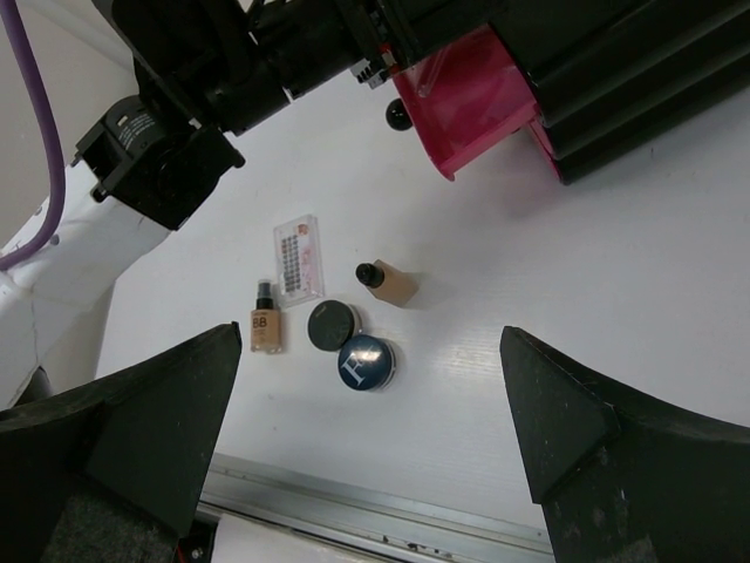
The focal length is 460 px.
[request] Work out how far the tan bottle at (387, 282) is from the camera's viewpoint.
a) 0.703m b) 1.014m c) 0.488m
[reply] c)
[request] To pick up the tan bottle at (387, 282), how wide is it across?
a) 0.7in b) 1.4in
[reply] b)
